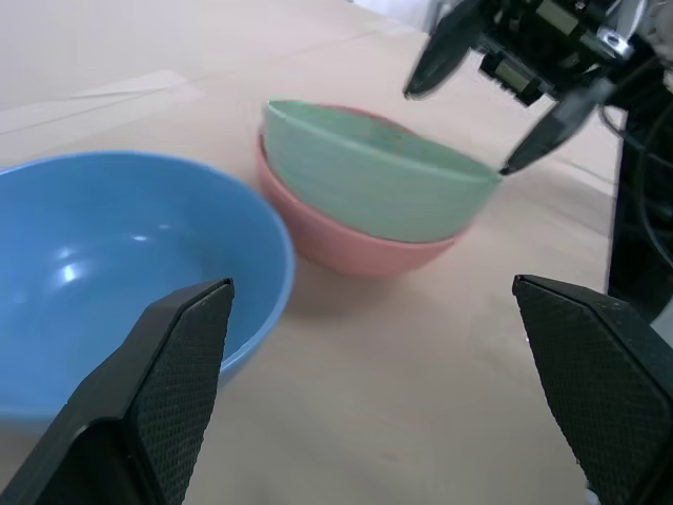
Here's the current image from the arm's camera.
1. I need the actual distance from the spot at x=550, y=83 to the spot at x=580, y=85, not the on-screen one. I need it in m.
0.016m
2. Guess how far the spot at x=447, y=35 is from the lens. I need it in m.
0.200m
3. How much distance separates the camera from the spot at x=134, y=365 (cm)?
6.2cm
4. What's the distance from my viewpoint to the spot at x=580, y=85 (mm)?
196mm
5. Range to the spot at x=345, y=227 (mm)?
202mm
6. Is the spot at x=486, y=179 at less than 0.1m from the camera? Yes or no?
no
